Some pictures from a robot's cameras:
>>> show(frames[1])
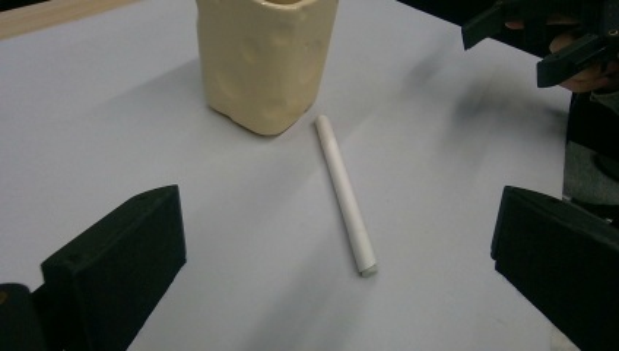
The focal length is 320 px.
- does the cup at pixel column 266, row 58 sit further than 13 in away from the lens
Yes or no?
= no
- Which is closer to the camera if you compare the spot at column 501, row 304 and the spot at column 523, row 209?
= spot at column 523, row 209
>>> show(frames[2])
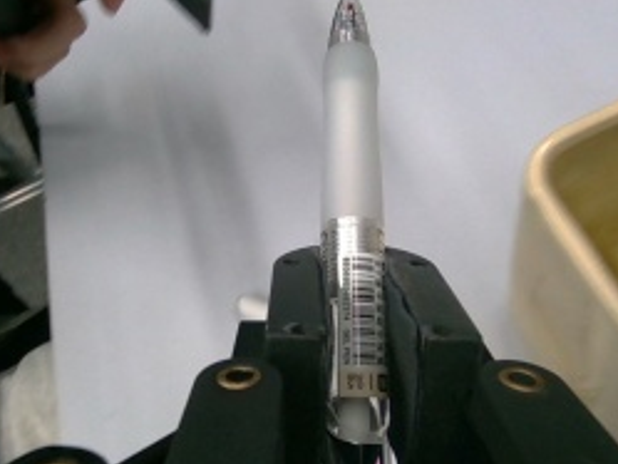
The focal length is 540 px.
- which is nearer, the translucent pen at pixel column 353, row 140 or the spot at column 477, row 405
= spot at column 477, row 405
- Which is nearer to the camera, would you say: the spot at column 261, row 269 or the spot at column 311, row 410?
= spot at column 311, row 410
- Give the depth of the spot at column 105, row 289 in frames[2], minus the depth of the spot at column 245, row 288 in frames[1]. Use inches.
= 5.0
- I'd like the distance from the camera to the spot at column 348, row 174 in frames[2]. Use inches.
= 4.5
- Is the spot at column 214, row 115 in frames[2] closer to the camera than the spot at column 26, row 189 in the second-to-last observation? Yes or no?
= no
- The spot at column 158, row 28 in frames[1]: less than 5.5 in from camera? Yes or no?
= no
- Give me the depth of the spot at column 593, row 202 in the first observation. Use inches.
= 42.8
